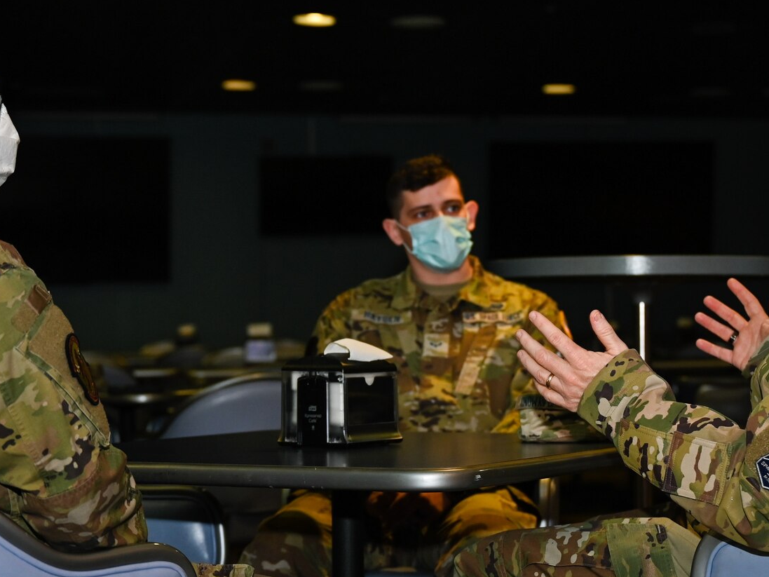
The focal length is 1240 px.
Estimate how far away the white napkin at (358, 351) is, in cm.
220.5
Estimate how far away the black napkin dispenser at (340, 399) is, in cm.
210.5
